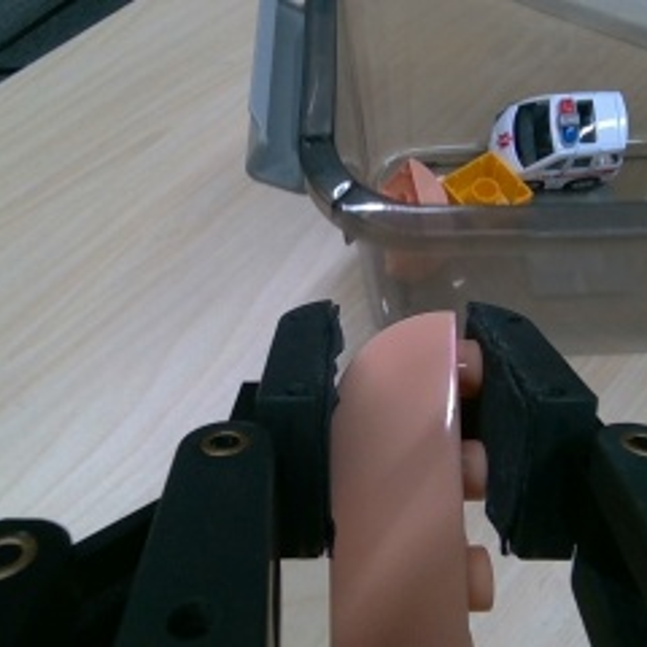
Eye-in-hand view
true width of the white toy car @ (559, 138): 4 centimeters
